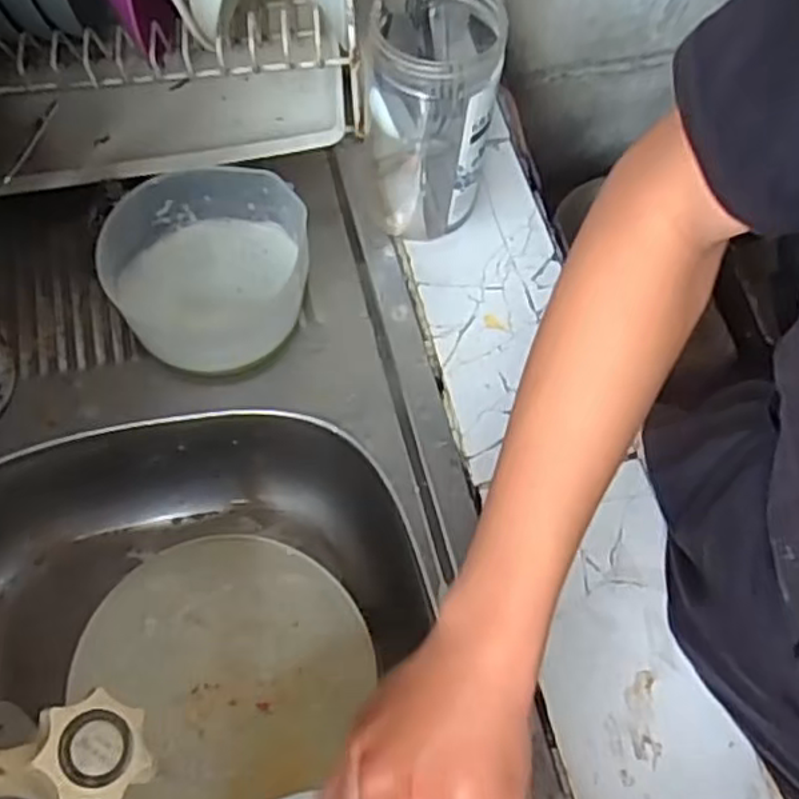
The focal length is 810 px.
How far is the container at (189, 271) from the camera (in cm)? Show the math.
Endpoints: (96, 271), (309, 271)
Physical span ≈ 15.9 cm
Span in pixels = 309 - 96 = 213 px
Depth = focal length * physical span / span in pixels = 810 * 15.9 / 213 = 60.5 cm
